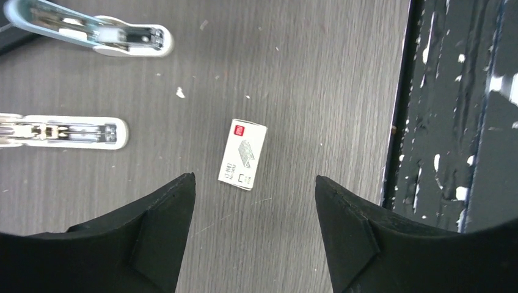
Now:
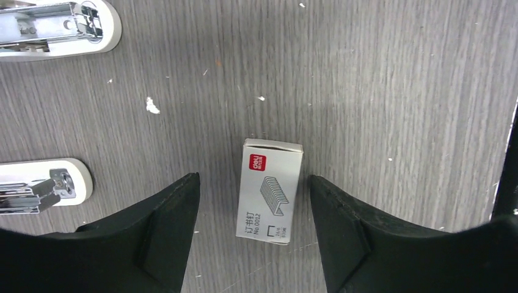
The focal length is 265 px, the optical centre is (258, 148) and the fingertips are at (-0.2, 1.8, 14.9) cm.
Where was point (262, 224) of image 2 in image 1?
[236, 172]
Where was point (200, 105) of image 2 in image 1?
[210, 96]
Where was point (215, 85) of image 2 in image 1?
[221, 85]
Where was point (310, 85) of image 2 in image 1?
[277, 93]
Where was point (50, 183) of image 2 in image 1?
[103, 132]
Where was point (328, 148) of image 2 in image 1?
[284, 132]
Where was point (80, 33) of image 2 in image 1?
[150, 44]
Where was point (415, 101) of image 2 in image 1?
[336, 109]
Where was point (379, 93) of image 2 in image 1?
[316, 102]
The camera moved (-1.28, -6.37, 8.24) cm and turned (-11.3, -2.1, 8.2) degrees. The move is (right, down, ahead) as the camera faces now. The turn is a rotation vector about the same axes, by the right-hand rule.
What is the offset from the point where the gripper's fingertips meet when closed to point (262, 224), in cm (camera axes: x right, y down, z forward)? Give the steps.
In image 1: (236, 172)
Lens distortion: small
Without the rotation = (236, 172) rotated by (11.3, 2.1, -8.2) degrees = (246, 122)
Shift in y = 122 - 224 = -102 px
Pixels from centre = 122 - 148 = -26 px
Depth = (focal length * move down - pixels from centre * move ahead) / shift = (265 * (-6.37) - (-26) * 8.24) / (-102) = (-1688.05 - (-214.24)) / (-102) = -1473.81 / (-102) = 14.4 cm
Right of the camera = (x - centre x) * depth / focal length = (262 - 258) * 14.4 / 265 = 0.2 cm
Down from the camera = (y - centre y) * depth / focal length = (224 - 148) * 14.4 / 265 = 4.1 cm
Offset = (right, down, depth) - fingertips = (0.2, 4.1, 14.4) - (-0.2, 1.8, 14.9) = (0.4, 2.3, -0.5) cm
Would the fingertips close on that exact spot? maybe
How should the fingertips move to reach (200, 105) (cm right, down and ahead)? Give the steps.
In image 1: (210, 96)
Lens distortion: small
Without the rotation = (210, 96) rotated by (11.3, 2.1, -8.2) degrees = (206, 47)
Shift in y = 47 - 105 = -58 px
Pixels from centre = 47 - 148 = -101 px
Depth = (focal length * move down - pixels from centre * move ahead) / shift = (265 * (-6.37) - (-101) * 8.24) / (-58) = (-1688.05 - (-832.24)) / (-58) = -855.81 / (-58) = 14.8 cm
Right of the camera = (x - centre x) * depth / focal length = (200 - 258) * 14.8 / 265 = -3.2 cm
Down from the camera = (y - centre y) * depth / focal length = (105 - 148) * 14.8 / 265 = -2.4 cm
Offset = (right, down, depth) - fingertips = (-3.2, -2.4, 14.8) - (-0.2, 1.8, 14.9) = (-3.0, -4.2, -0.1) cm
Would the fingertips close on that exact spot? no
